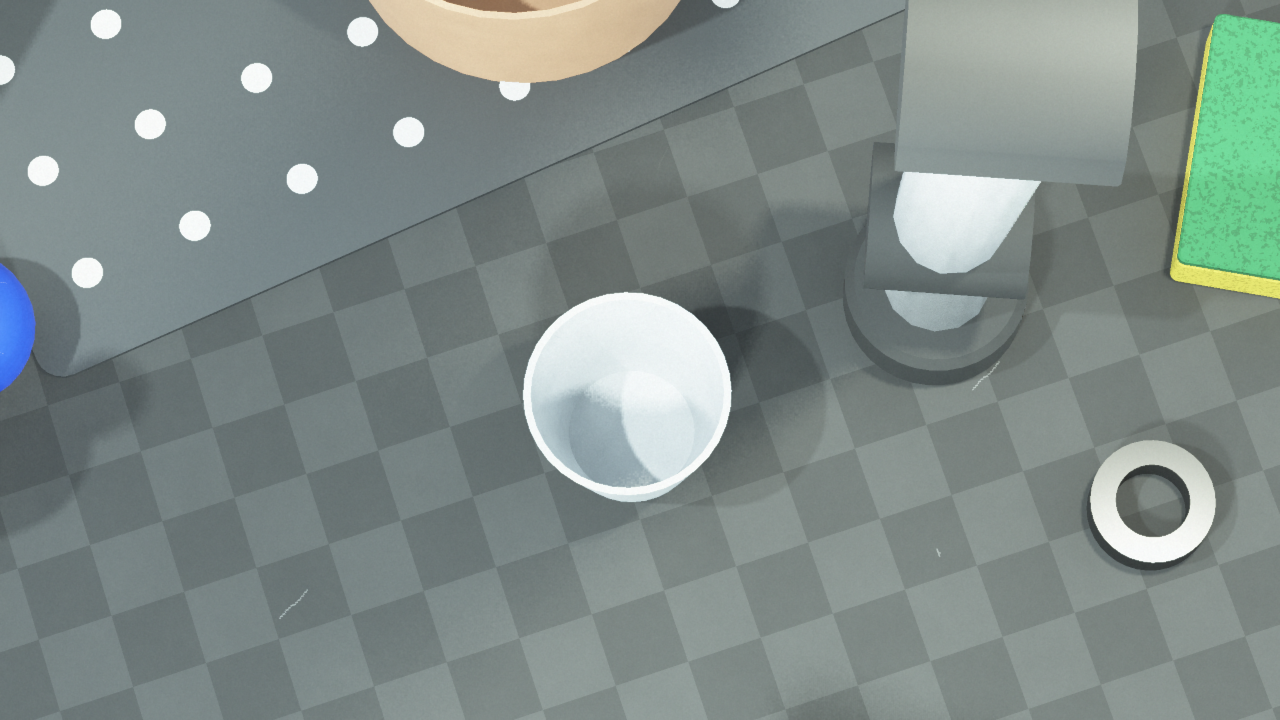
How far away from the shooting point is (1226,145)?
5.549 ft

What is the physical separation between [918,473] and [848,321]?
0.073 meters

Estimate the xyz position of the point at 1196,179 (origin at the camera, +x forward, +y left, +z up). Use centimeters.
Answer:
(168.8, -24.1, 7.8)

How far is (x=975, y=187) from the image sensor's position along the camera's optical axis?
1241 millimetres

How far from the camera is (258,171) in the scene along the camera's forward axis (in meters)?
1.731

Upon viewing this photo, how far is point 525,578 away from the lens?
5.536ft

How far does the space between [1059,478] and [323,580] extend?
322mm

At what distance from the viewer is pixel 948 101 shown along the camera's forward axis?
1112 mm

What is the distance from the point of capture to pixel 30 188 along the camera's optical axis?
5.681 ft

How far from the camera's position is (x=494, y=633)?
168.2cm

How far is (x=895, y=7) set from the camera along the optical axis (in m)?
1.743

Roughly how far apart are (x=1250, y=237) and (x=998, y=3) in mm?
589

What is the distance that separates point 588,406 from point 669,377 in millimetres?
38

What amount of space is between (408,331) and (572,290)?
7.4 cm

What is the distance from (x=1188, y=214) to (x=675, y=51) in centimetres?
24.0

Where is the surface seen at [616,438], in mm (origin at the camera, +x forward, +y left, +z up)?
(1697, 10, -34)

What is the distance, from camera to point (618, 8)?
5.482 ft

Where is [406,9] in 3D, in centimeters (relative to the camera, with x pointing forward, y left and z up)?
(168.2, 10.1, 15.1)
